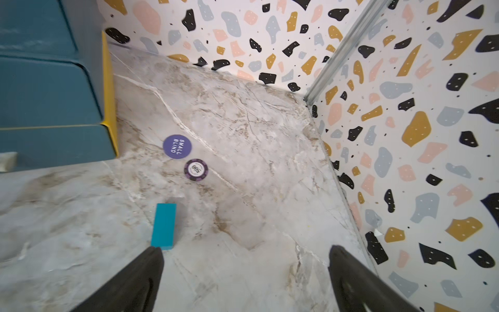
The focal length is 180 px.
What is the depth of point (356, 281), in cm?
7.2
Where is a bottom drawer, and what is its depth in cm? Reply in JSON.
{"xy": [45, 147], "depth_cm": 20.1}
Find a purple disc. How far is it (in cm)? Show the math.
Location: (177, 146)
Endpoints: (163, 146), (191, 146)
Apparent size = 191 - 163 = 28 px
True size ~ 4.8 cm
Distance from the camera = focal length * true size / apparent size = 180 * 4.8 / 28 = 30.9 cm
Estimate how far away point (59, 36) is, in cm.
13.3
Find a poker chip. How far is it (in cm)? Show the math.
Location: (196, 167)
Endpoints: (184, 170), (208, 170)
Apparent size = 208 - 184 = 24 px
True size ~ 3.9 cm
Distance from the camera = focal length * true size / apparent size = 180 * 3.9 / 24 = 29.2 cm
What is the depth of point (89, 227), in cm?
21.4
